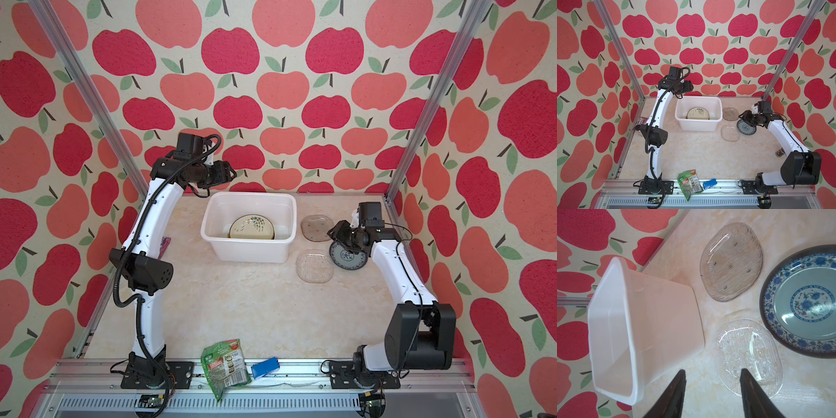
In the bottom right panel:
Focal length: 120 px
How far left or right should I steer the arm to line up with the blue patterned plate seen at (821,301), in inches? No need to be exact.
7 in to the right, roughly.
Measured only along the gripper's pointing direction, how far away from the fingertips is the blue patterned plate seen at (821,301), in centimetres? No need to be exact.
10 cm ahead.
